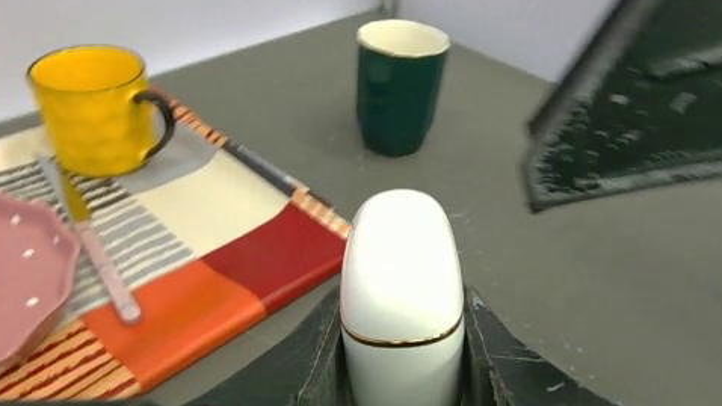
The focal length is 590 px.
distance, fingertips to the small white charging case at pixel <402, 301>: 4.4 cm
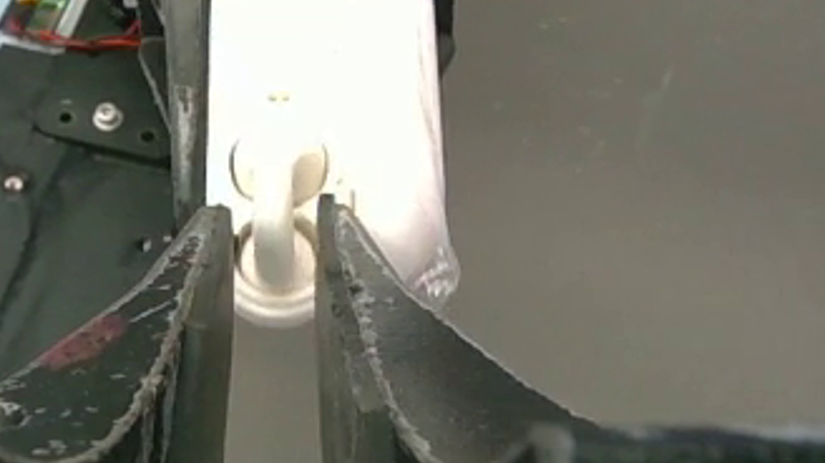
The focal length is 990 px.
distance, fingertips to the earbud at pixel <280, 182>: 0.9 cm
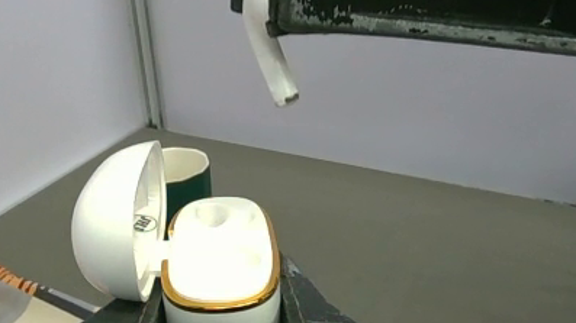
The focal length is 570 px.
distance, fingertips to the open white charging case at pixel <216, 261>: 3.7 cm
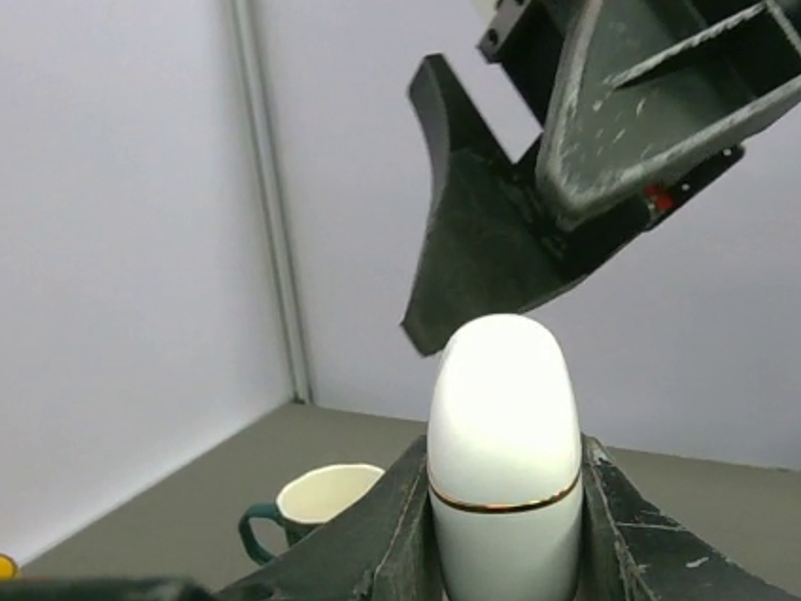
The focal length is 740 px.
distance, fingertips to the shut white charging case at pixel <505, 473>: 3.9 cm
